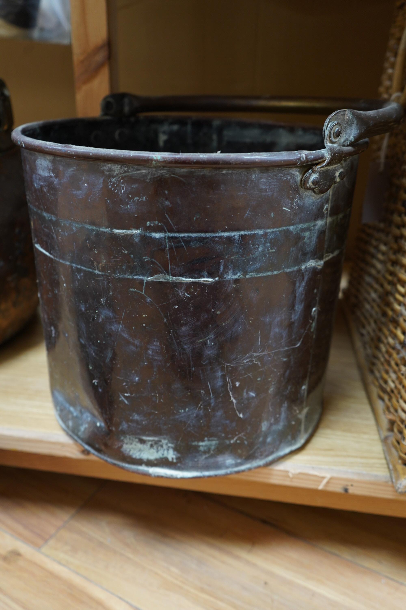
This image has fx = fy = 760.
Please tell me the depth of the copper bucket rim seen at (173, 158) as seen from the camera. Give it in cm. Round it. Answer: 57 centimetres
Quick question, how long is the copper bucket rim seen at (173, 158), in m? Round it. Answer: 0.27 metres
